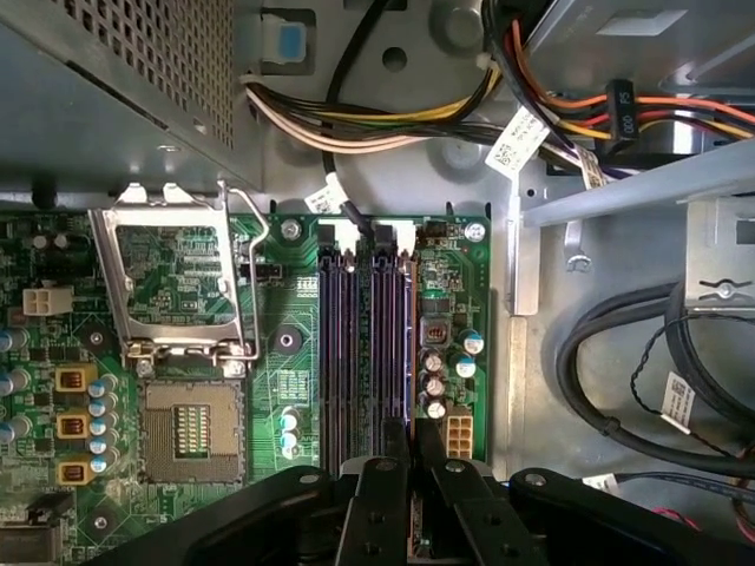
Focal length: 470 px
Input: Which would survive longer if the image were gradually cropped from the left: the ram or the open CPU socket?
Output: the ram
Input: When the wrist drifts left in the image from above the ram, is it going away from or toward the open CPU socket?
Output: toward
